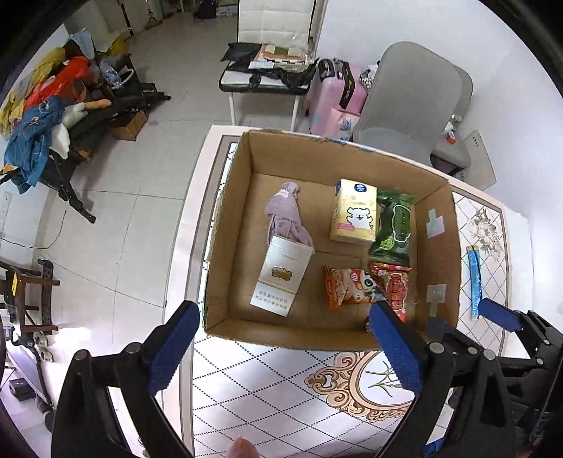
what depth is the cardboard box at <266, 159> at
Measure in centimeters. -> approximately 31.5 centimeters
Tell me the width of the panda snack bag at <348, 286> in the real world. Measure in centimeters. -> approximately 4.9 centimeters
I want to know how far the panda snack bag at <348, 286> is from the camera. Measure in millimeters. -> approximately 276 millimeters
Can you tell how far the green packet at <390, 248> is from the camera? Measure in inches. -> approximately 12.0 inches
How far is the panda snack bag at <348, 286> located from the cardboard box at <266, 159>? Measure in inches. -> approximately 8.7 inches
